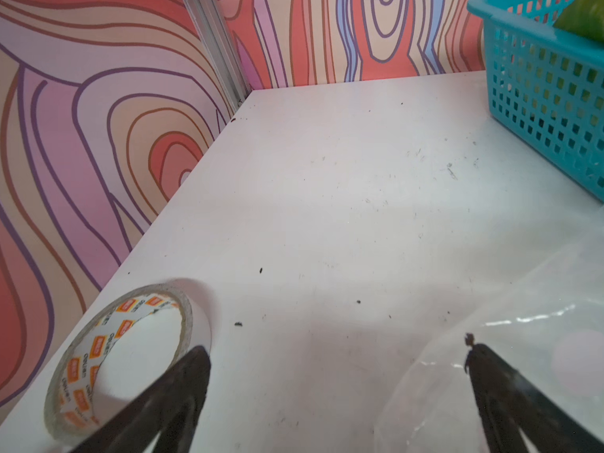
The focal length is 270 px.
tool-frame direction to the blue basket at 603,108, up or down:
up
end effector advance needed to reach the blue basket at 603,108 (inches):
5
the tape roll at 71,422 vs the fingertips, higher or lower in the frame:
lower
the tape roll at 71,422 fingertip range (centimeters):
18
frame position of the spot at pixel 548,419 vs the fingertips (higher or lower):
lower
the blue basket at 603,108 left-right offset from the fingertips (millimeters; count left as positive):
-173
